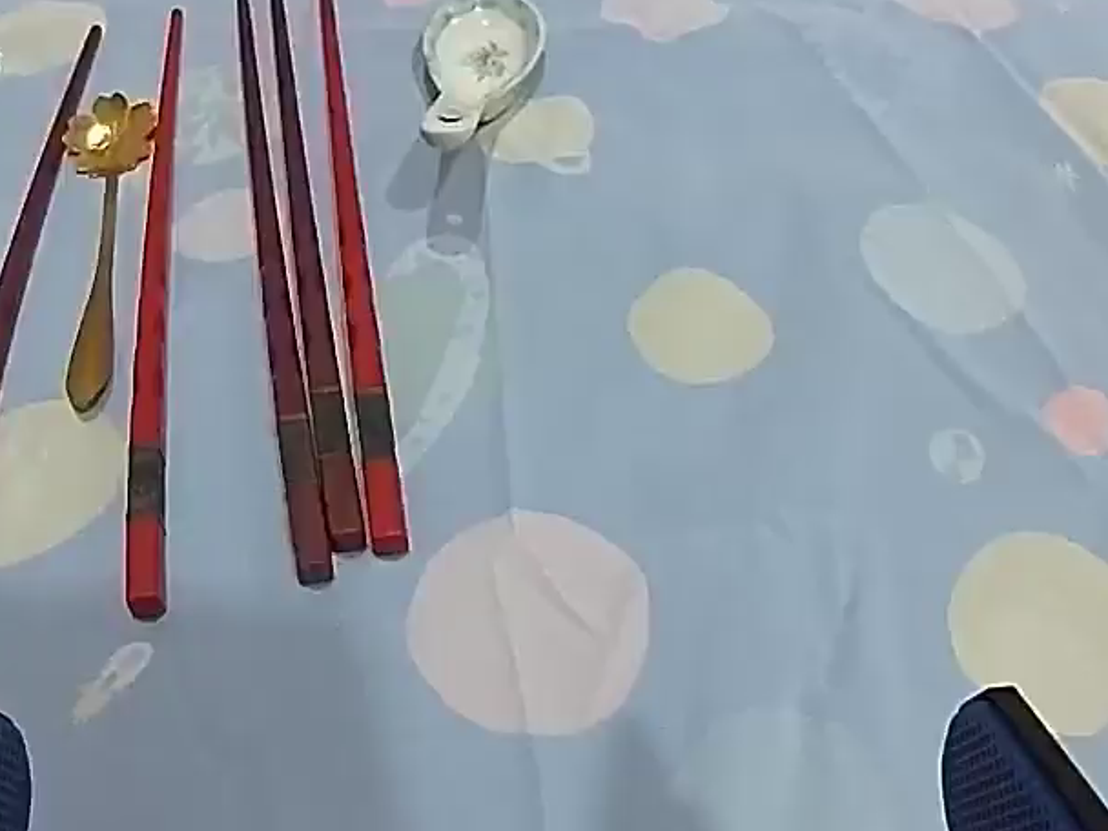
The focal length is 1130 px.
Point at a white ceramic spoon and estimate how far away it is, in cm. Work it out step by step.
Pixel: (478, 59)
Opposite edges: (418, 72), (534, 72)
Span in the image = 534 - 418 = 116 px
True span ≈ 3.5 cm
Depth = focal length * true span / span in the image = 1130 * 3.5 / 116 = 34.1 cm
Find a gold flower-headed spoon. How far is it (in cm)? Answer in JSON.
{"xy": [99, 250], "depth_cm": 28.6}
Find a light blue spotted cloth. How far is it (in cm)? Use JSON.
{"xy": [851, 359], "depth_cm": 25.2}
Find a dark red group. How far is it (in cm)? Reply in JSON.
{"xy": [307, 285], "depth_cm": 27.0}
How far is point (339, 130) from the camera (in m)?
0.31
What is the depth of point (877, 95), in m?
0.33
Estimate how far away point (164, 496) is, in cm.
22.6
